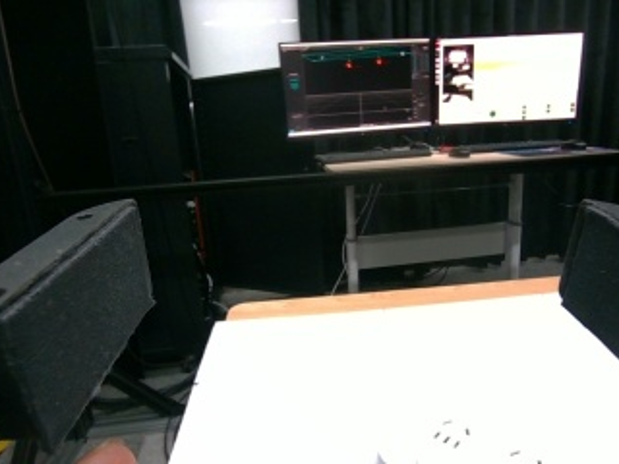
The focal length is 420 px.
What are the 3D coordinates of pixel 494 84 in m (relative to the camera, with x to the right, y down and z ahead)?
(0.805, -0.645, 1.798)

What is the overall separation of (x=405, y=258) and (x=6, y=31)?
1.644 m

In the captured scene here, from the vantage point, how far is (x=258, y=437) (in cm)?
31.3

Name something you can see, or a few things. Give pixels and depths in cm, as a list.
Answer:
- power strip [455, 443]: 25.2 cm

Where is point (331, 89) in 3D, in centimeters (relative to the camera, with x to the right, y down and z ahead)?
(9.4, -59.4, 175.3)

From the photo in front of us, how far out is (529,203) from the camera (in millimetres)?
2536

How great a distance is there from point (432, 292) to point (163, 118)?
1.223 metres

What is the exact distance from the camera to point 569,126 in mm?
2385

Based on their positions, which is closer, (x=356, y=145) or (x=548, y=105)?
(x=548, y=105)

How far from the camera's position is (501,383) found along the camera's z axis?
35.3cm

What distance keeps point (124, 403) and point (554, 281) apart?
152.4cm

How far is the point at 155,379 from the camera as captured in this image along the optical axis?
171.3 cm

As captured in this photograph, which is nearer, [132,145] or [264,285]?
[132,145]

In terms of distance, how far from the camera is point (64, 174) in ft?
4.120

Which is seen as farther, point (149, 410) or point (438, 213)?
point (438, 213)

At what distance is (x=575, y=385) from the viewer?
1.128ft

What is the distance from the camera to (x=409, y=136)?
2.088 metres

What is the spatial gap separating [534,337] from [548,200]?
2.477 meters
